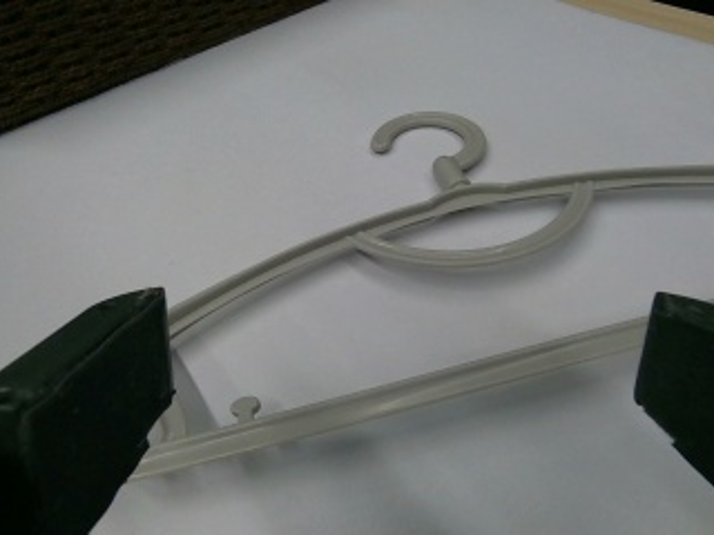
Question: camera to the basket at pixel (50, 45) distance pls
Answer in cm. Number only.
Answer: 32.2

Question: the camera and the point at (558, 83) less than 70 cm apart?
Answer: Yes.

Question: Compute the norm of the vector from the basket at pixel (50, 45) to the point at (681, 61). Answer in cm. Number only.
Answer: 42.5

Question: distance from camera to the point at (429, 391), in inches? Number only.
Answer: 7.0

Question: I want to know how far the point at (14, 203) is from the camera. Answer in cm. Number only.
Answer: 28.5

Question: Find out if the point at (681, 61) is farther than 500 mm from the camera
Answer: No.

